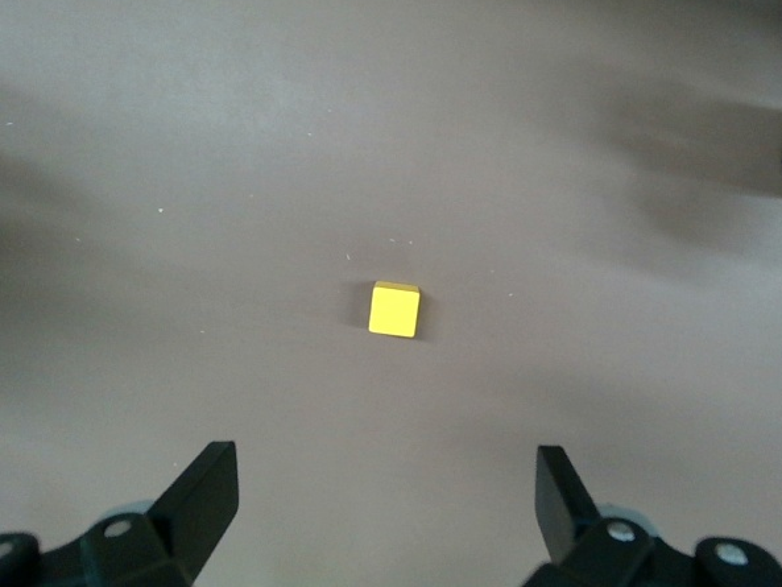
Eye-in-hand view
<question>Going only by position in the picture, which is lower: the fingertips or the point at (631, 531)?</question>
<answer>The point at (631, 531)</answer>
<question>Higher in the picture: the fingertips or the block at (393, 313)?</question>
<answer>The block at (393, 313)</answer>
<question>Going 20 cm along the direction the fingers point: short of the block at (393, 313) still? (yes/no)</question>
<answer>Yes</answer>
